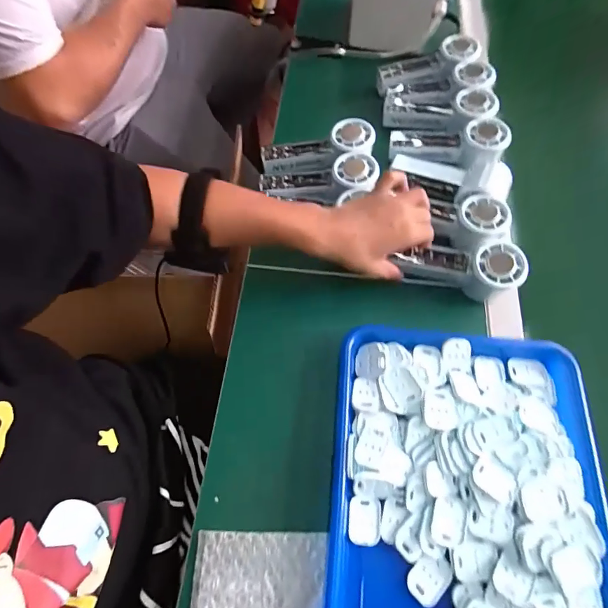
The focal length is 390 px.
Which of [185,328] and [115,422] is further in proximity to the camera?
[185,328]

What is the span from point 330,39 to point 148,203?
536 millimetres

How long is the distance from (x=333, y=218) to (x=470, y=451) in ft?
0.861

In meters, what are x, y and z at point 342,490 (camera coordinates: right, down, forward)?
(0.038, 0.183, 0.382)

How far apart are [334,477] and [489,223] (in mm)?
327

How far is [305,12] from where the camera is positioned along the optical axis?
2.530ft

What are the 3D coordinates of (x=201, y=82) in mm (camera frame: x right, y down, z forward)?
(-277, -597, 1051)

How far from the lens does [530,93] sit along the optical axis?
1.610 meters

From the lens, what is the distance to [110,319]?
507mm

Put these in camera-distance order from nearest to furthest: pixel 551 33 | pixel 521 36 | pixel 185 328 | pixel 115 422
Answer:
pixel 115 422, pixel 185 328, pixel 551 33, pixel 521 36

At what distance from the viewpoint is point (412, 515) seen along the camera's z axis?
36.6cm

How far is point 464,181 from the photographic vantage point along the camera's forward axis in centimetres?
49.8

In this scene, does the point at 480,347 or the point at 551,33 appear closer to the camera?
the point at 480,347

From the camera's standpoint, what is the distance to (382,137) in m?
0.602

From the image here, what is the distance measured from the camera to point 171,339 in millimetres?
531

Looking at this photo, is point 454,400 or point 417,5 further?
point 417,5

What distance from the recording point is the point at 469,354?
42.2cm

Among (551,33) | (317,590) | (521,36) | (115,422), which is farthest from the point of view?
(521,36)

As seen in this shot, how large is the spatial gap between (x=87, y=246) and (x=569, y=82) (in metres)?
1.750

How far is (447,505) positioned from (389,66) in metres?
0.598

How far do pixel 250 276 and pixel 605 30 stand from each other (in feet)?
4.701

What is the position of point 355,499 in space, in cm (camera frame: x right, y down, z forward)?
(5.0, 19.0, 37.8)

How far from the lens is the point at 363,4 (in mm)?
614
